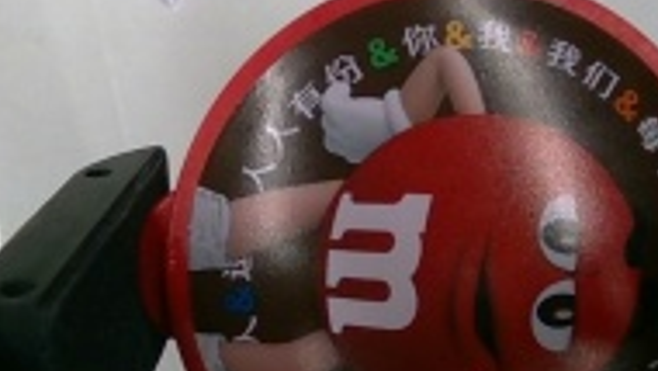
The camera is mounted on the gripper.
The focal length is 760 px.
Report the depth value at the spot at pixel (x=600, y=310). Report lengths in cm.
7.1 centimetres
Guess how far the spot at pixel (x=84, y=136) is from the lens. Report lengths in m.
0.154 metres
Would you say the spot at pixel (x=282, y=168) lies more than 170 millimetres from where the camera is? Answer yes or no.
No
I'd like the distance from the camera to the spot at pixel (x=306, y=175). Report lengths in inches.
2.7 inches
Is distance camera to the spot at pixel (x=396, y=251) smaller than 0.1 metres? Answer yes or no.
Yes
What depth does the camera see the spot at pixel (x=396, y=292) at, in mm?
69 millimetres
